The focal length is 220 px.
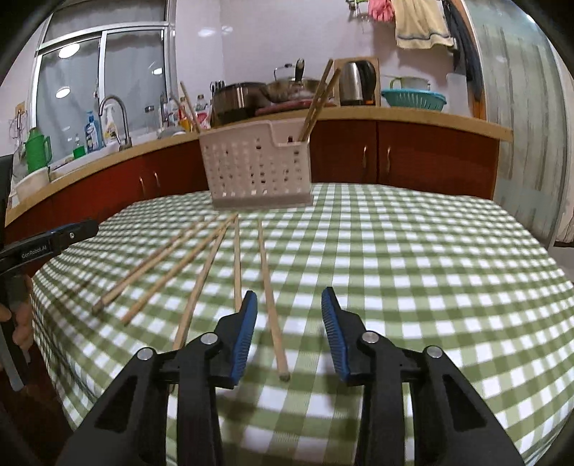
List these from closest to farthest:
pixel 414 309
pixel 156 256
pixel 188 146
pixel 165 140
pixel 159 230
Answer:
pixel 414 309
pixel 156 256
pixel 159 230
pixel 165 140
pixel 188 146

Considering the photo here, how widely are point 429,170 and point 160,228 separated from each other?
0.677 metres

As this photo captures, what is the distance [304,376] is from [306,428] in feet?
0.117

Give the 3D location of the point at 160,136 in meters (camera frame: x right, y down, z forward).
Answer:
(-0.653, -0.532, 0.885)

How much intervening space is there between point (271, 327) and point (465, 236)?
279 mm

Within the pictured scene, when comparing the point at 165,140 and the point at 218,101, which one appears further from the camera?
the point at 218,101

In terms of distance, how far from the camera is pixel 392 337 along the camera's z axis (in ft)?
0.432

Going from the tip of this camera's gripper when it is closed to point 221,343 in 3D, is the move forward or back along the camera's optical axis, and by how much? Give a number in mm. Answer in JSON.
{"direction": "back", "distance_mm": 53}

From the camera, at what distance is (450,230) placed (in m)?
0.252

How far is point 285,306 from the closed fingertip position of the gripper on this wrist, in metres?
0.048

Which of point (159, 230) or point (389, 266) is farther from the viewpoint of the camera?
point (159, 230)

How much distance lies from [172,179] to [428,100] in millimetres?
1088

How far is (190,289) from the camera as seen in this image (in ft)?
0.658

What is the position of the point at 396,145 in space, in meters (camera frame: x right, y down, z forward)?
(0.308, -0.275, 0.534)

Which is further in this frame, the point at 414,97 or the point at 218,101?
the point at 218,101

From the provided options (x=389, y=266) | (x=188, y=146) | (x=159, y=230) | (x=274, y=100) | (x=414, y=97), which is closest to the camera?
(x=389, y=266)

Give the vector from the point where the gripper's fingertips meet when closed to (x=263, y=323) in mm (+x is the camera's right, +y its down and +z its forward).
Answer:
(-21, 26, 30)

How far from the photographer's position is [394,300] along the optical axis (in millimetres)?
163

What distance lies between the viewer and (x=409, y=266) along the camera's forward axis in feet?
0.652

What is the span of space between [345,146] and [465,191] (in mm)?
394

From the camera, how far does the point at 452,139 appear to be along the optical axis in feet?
1.388

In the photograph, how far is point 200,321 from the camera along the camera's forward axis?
163 mm

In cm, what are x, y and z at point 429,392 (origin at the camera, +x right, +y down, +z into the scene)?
(4.6, 4.9, 4.8)

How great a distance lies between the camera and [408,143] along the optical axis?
1.671 feet

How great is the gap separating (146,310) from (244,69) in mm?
1759

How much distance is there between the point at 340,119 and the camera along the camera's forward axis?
589 millimetres

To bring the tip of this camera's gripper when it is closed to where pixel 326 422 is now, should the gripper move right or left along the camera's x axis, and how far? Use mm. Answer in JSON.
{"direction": "right", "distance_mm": 19}
